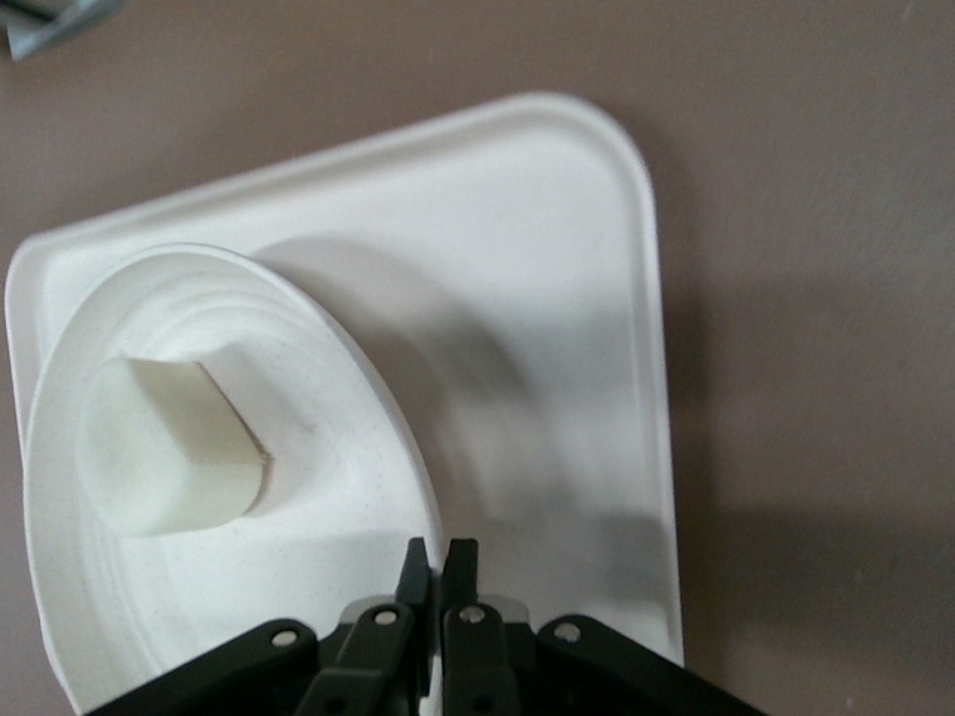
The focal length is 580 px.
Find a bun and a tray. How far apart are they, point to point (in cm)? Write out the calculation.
Bun: pixel (166, 446), depth ≈ 19.2 cm
Tray: pixel (552, 225), depth ≈ 16.1 cm
Offset in the image plane ≈ 14.2 cm
Depth offset = 19.2 - 16.1 = 3.1 cm
Straight-line distance = √(offset in the image plane² + depth offset²) = √(14.2² + 3.1²) = 14.5 cm
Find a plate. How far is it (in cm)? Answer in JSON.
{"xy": [337, 397], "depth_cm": 20.0}
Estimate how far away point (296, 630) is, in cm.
11.2
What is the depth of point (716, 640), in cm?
15.2
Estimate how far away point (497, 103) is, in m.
0.167
